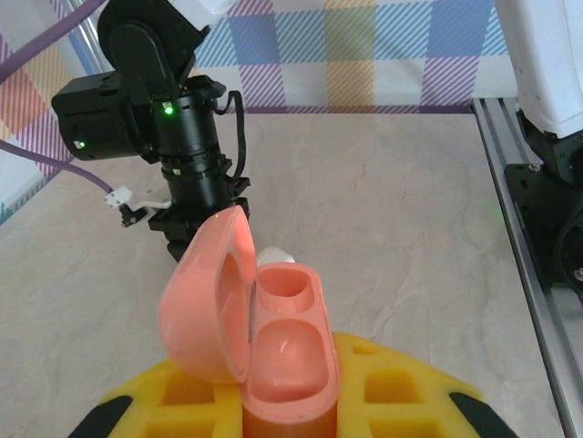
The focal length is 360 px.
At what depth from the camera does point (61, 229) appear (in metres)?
0.517

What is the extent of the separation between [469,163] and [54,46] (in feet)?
2.449

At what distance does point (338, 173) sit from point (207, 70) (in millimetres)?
391

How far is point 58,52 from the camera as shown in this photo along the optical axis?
66.3cm

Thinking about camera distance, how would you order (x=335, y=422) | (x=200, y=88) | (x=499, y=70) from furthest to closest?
1. (x=499, y=70)
2. (x=200, y=88)
3. (x=335, y=422)

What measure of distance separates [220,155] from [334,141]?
30.2cm

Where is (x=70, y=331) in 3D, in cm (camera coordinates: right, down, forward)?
(-23.4, 12.1, 38.4)

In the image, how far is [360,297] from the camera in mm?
372

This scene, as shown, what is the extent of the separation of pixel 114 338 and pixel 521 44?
456mm

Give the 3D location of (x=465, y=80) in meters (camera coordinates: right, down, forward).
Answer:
(0.317, -0.247, 0.629)

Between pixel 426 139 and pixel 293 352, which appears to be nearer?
pixel 293 352

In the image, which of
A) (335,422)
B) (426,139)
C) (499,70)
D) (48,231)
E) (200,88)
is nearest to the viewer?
(335,422)

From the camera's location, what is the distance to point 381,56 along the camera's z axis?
2.083 ft

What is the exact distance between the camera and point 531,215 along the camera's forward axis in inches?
16.10

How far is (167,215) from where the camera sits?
33.8 centimetres

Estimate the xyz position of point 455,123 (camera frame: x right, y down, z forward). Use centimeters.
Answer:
(28.1, -16.1, 59.2)

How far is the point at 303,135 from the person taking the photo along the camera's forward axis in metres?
0.622

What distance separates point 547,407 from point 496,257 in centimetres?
15.3

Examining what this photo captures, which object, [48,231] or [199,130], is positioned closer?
[199,130]

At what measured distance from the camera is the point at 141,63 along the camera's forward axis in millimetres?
253

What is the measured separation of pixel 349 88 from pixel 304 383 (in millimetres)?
690

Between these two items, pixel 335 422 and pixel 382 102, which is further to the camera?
pixel 382 102

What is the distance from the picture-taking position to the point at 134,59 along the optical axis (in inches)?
9.90
